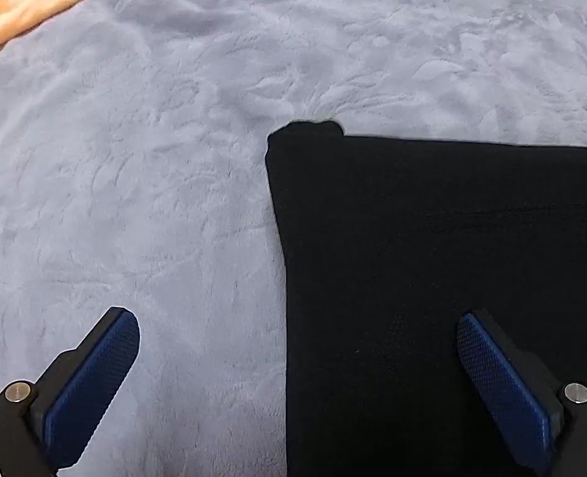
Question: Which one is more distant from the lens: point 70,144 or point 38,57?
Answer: point 38,57

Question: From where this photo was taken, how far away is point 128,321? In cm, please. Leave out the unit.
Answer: 11.3

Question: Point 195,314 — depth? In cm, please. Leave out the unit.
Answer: 18.2

